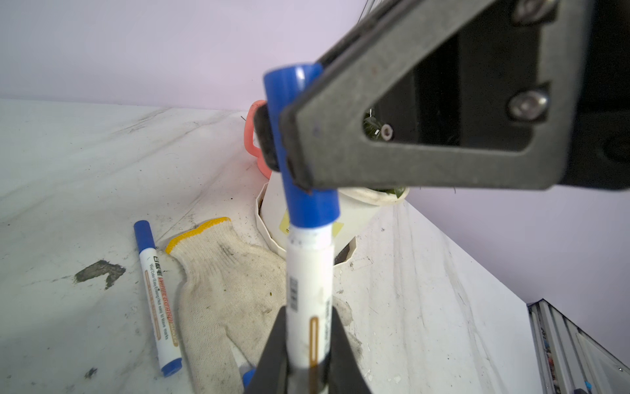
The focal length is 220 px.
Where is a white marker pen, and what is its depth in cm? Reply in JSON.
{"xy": [169, 353], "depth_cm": 16.6}
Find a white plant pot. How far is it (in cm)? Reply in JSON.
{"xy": [362, 201], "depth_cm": 20.4}
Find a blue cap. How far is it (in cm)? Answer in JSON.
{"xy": [143, 229], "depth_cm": 22.4}
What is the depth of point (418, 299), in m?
0.34
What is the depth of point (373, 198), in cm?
19.7
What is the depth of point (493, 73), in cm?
6.1
